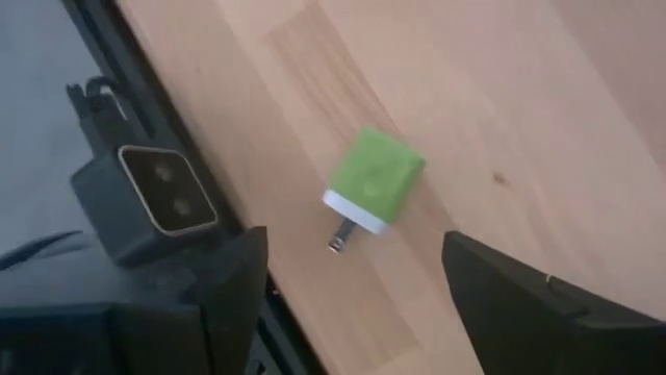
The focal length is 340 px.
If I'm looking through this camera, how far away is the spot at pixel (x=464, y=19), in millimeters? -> around 162 millimeters
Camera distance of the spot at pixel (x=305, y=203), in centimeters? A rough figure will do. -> around 17 centimeters
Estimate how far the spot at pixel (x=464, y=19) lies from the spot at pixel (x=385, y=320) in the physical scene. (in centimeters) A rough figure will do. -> around 15 centimeters
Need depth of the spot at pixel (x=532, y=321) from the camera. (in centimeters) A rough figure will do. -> around 7 centimeters
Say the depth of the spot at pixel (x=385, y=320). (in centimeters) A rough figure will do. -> around 17 centimeters
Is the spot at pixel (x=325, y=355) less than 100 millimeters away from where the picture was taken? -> no
